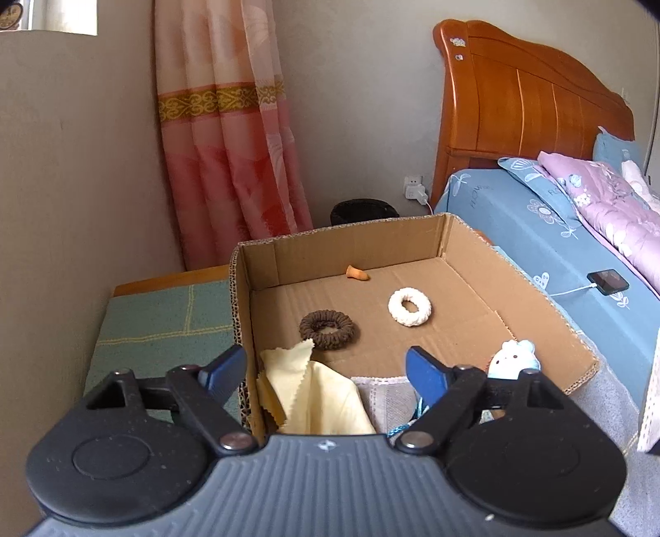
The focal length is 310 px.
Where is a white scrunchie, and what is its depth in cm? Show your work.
Location: (409, 307)
Opposite edges: (390, 296), (428, 318)
Size in the image = sqrt((428 - 390)^2 + (318 - 296)^2) = 44 px
Real size ≈ 4.3 cm
Distance = focal length * real size / size in the image = 310 * 4.3 / 44 = 30.3 cm
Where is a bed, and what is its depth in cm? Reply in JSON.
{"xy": [557, 231], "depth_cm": 69.5}
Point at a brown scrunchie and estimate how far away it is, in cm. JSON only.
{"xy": [328, 329], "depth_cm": 27.0}
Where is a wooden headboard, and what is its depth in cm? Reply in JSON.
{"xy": [528, 95], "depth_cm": 90.9}
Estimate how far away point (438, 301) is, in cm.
30.9
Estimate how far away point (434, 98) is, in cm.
102.1
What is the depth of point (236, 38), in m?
0.498
